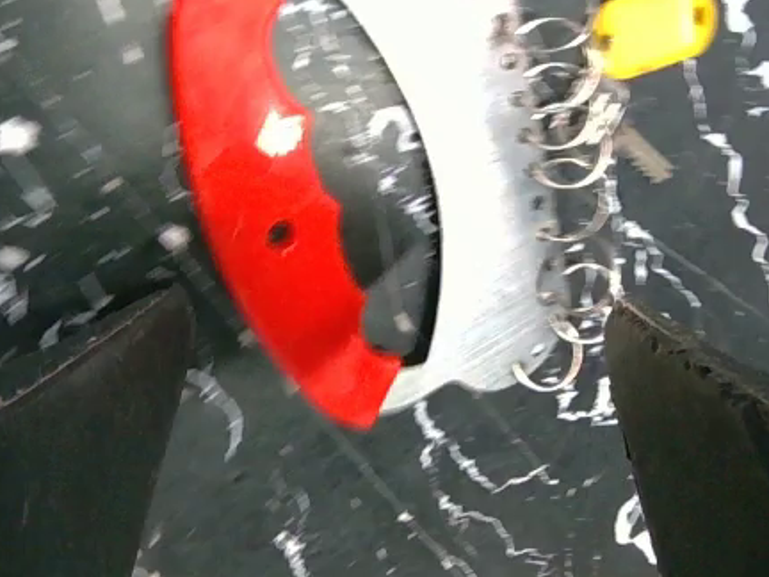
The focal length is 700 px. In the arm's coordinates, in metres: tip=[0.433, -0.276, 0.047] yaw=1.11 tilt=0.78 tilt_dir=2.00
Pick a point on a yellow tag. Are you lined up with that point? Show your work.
Yellow tag: pixel (655, 27)
Spot straight below the gripper: (347, 276)
Gap right in the picture ≈ 0.098 m
Gap up in the picture ≈ 0.057 m
Picture right, in the arm's axes = (cos(yaw), sin(yaw)) = (cos(1.11), sin(1.11)) = (0.445, 0.896)
Picture up, in the arm's axes = (-sin(yaw), cos(yaw)) = (-0.896, 0.445)
Move = gap right * picture right + gap up * picture up = 0.098 * (0.445, 0.896) + 0.057 * (-0.896, 0.445) = (-0.007, 0.113) m
Goal = tip + move = (0.433, -0.276) + (-0.007, 0.113) = (0.426, -0.163) m
Length of the move = sqrt((-0.007)^2 + 0.113^2) = 0.113 m
Lined up (within 0.02 m)? 0.113 >= 0.02, so no
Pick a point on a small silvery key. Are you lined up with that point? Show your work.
Small silvery key: pixel (641, 155)
Spot straight below the gripper: (347, 276)
Gap right in the picture ≈ 0.102 m
Gap up in the picture ≈ 0.018 m
Picture right, in the arm's axes = (cos(yaw), sin(yaw)) = (cos(1.11), sin(1.11)) = (0.445, 0.896)
Picture up, in the arm's axes = (-sin(yaw), cos(yaw)) = (-0.896, 0.445)
Move = gap right * picture right + gap up * picture up = 0.102 * (0.445, 0.896) + 0.018 * (-0.896, 0.445) = (0.029, 0.099) m
Goal = tip + move = (0.433, -0.276) + (0.029, 0.099) = (0.462, -0.177) m
Length of the move = sqrt(0.029^2 + 0.099^2) = 0.103 m
Lined up (within 0.02 m)? 0.103 >= 0.02, so no
